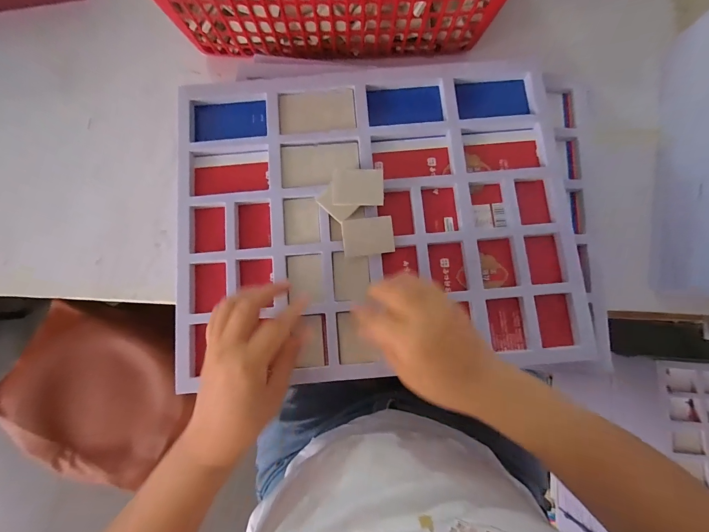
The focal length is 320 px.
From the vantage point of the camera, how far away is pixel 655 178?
416 millimetres

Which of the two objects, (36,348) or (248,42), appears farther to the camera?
(36,348)

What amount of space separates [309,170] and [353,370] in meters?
0.222

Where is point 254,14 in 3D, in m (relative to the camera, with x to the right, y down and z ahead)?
(-0.115, -0.290, 0.370)

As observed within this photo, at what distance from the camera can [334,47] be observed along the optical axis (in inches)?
16.96

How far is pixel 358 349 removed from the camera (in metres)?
0.339

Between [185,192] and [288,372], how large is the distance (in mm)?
231

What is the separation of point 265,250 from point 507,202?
273 millimetres

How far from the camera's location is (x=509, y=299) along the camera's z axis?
345mm

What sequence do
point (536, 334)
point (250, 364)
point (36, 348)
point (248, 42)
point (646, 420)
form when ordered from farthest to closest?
point (646, 420) → point (36, 348) → point (248, 42) → point (536, 334) → point (250, 364)

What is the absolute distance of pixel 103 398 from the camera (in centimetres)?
56.8

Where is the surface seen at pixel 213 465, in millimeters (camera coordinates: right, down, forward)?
(-112, 159, 256)

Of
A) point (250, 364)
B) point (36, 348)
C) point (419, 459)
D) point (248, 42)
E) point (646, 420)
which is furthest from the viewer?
point (646, 420)

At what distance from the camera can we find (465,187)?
358 millimetres

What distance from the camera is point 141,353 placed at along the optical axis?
60.1 cm

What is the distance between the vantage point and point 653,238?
410 millimetres

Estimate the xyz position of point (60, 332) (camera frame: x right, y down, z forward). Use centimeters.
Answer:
(-53.9, 12.2, 58.9)

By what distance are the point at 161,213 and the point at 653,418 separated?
3.090 ft

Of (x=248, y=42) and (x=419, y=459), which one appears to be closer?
(x=419, y=459)

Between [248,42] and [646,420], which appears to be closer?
[248,42]

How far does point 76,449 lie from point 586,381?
3.757 feet

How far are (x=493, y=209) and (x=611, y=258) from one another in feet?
0.757

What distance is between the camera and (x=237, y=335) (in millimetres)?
262
